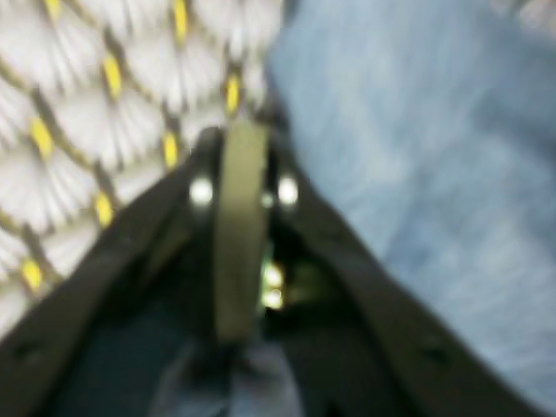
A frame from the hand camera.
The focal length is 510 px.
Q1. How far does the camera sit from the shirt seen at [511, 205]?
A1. approx. 8.3 inches

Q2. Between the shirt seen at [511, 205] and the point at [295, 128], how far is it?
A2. approx. 4.0 inches

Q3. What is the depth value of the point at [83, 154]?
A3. approx. 5.4 inches

